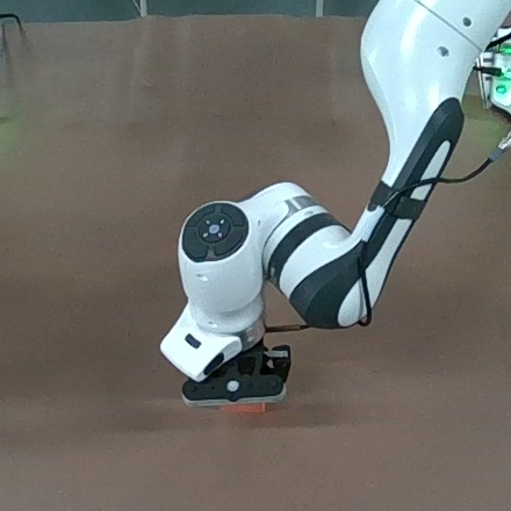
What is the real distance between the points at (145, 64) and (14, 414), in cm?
65.3
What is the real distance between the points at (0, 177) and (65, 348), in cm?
33.2
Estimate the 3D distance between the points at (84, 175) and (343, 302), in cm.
65.7
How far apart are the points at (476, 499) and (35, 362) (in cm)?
66.9
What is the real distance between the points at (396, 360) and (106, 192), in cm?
54.2
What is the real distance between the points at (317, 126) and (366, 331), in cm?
38.3
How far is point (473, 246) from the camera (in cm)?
119.8
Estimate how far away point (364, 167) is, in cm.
125.6
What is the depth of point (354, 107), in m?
1.296
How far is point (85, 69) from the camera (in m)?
1.337
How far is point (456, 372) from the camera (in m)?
1.129
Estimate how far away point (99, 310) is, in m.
1.178
